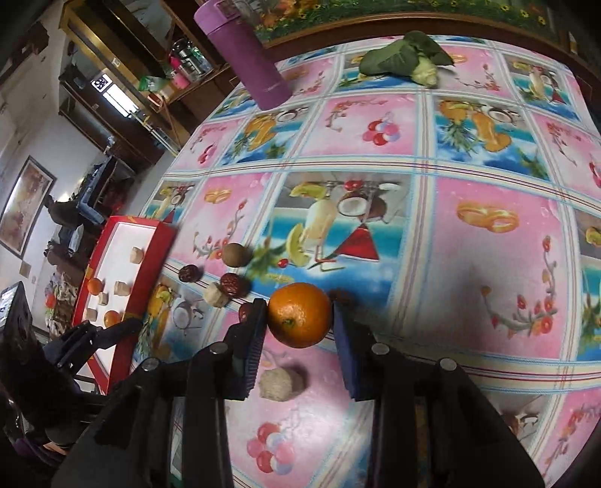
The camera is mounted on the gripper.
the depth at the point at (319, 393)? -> 129 mm
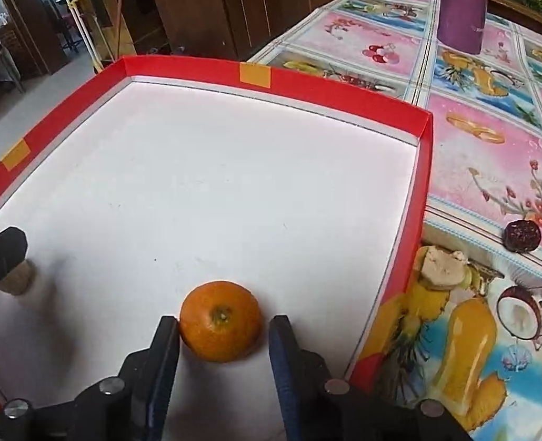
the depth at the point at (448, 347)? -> 125 mm
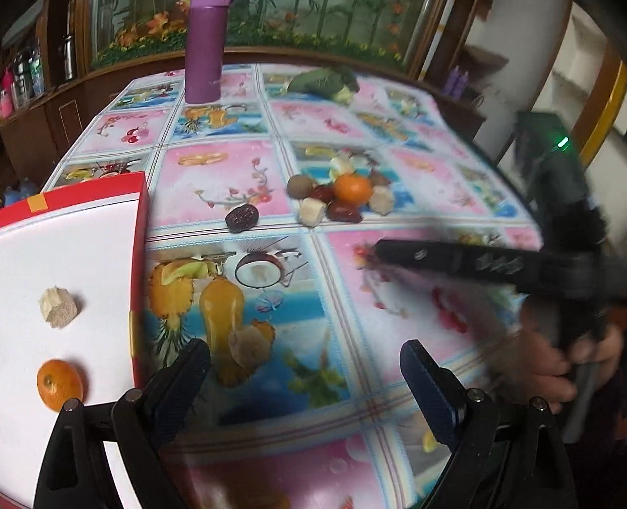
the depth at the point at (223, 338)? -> 139 mm
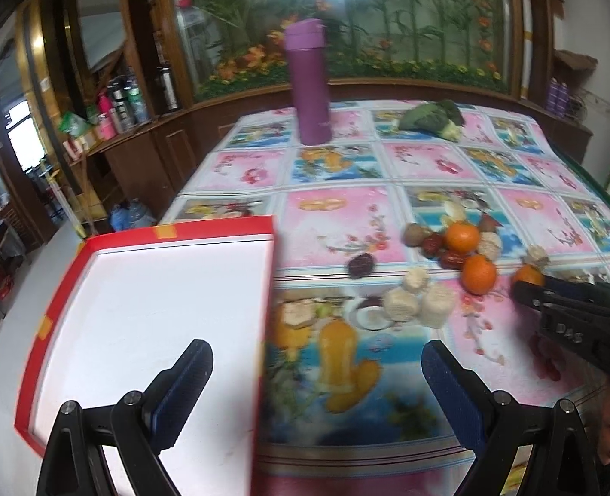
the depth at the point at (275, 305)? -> 216 mm
